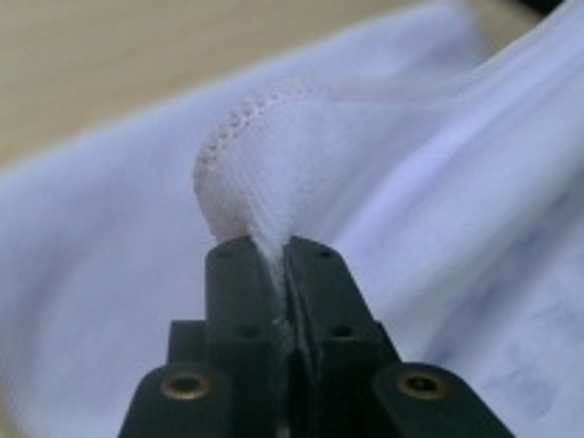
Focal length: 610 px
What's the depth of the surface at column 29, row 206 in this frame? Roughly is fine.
20 centimetres

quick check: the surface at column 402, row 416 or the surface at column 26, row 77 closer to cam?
the surface at column 402, row 416

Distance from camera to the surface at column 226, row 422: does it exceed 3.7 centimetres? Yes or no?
yes

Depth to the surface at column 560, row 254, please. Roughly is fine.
33 centimetres

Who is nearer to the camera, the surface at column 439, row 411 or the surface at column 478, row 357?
the surface at column 439, row 411

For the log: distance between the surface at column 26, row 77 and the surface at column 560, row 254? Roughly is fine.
28 centimetres

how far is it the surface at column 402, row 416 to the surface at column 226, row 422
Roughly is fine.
2 centimetres

